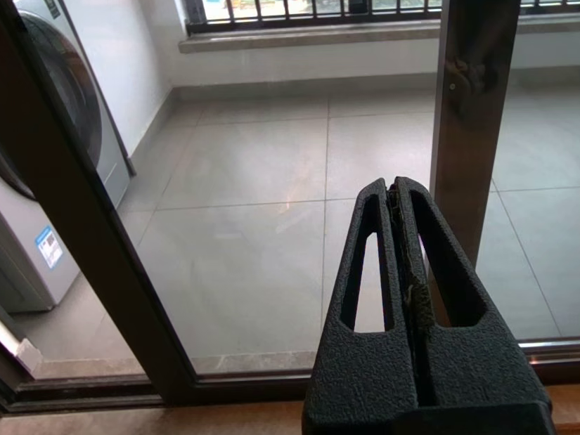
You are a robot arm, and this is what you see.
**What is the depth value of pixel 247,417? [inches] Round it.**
Looks like 40 inches.

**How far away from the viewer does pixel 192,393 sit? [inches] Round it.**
Close to 42 inches.

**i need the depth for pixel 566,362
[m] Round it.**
Roughly 0.82 metres from the viewpoint.

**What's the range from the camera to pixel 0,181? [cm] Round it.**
The camera is 112 centimetres from pixel 0,181.

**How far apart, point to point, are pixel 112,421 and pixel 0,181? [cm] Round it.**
Somewhere around 60 centimetres.

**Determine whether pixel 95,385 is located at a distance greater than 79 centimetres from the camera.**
yes

